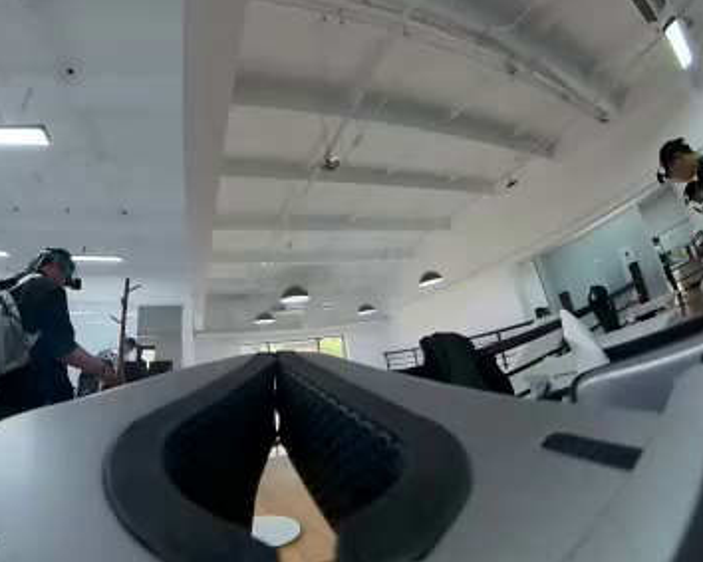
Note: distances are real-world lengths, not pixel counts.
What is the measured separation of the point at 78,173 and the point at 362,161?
14.604ft

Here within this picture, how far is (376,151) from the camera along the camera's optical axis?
4369 mm

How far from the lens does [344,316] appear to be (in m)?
7.770

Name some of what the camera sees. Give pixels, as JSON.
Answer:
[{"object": "plate", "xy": [271, 531]}]

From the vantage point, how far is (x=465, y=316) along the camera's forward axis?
297.54 inches

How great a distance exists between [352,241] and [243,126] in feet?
14.277

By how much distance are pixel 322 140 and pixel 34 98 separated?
3709mm

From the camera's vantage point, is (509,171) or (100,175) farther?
(509,171)

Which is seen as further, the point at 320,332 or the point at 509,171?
the point at 320,332

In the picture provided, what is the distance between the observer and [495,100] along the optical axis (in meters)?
3.648

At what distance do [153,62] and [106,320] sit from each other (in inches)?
216.26

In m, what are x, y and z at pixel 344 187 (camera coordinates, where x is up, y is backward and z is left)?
(1.616, -5.094, 0.086)

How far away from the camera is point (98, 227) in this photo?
4.487 metres

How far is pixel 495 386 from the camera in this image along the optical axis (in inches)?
66.02

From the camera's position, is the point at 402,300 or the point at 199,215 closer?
the point at 199,215

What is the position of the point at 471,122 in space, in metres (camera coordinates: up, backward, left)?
(2.239, -4.049, -1.887)

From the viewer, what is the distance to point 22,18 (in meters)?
0.875

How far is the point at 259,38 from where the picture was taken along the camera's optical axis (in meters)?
2.046
